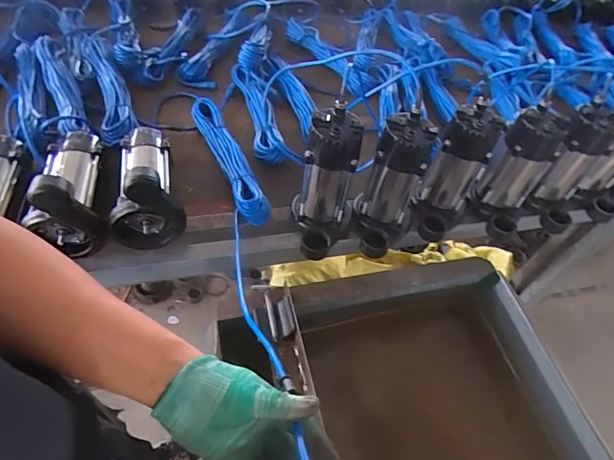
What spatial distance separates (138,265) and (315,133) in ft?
1.28

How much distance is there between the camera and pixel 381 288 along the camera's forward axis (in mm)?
742

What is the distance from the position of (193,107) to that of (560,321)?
1.52 metres

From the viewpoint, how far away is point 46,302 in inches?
14.24

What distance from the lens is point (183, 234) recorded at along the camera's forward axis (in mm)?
755

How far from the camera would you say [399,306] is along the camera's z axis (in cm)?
77.8

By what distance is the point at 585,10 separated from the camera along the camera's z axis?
1.44 m

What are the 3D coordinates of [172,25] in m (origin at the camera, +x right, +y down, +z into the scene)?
(-0.392, -0.600, 1.203)

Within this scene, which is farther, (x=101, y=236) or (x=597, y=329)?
(x=597, y=329)

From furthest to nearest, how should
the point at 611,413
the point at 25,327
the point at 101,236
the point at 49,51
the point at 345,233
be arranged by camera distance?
1. the point at 611,413
2. the point at 49,51
3. the point at 345,233
4. the point at 101,236
5. the point at 25,327

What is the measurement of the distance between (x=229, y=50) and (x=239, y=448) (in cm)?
95.1

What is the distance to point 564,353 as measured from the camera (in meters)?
1.54

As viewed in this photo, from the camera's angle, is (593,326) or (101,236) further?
(593,326)

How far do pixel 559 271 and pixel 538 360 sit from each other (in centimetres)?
62.9

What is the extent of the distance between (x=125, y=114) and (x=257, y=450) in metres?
0.75

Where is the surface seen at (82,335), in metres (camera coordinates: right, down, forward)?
(-0.200, 0.094, 0.368)

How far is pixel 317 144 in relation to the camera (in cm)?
64.4

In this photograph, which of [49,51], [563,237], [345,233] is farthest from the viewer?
[563,237]

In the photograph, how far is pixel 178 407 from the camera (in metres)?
0.37

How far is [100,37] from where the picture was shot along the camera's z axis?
99.5 centimetres

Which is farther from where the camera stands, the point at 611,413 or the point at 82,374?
the point at 611,413

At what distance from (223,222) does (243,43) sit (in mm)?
496

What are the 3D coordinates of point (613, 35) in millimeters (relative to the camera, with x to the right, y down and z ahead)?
(1093, -693, 1419)
